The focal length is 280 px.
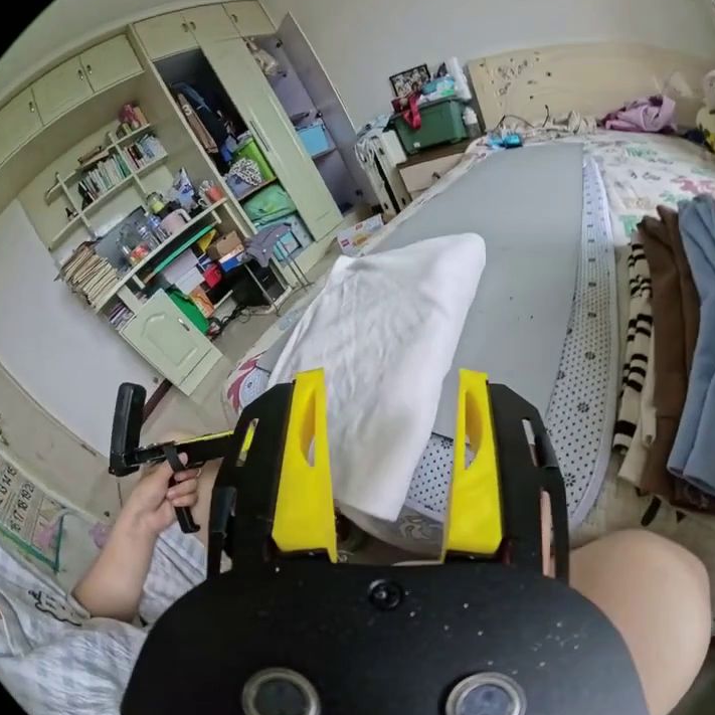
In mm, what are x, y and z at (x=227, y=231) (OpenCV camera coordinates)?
(-1170, -1125, 2287)

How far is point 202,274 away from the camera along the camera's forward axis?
7.661 feet

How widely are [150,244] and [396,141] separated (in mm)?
2094

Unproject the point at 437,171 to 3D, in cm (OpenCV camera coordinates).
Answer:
(54.4, -135.5, 175.8)

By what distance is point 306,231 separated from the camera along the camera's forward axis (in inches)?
106.01

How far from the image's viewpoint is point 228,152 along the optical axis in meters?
2.012

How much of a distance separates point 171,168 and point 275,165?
1012 mm

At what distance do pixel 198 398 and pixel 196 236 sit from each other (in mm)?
1292

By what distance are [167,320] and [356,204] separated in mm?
2286

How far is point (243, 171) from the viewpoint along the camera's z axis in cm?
211.0

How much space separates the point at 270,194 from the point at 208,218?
23.51 inches

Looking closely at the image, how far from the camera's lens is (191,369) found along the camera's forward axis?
2.156 meters

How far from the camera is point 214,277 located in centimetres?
242.1

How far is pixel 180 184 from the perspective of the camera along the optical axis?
2041mm

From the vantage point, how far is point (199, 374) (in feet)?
7.228

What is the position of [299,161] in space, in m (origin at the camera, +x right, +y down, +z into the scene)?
(-0.594, -1.873, 2.355)

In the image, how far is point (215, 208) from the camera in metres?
2.100
